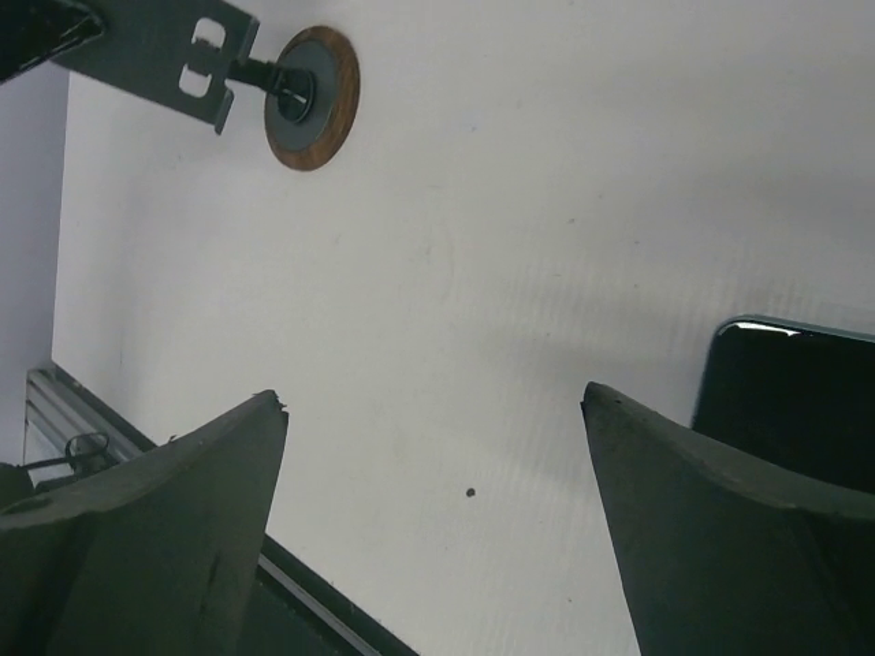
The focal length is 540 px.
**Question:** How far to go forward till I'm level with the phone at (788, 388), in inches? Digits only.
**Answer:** 1.0

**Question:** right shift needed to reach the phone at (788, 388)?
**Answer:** Yep.

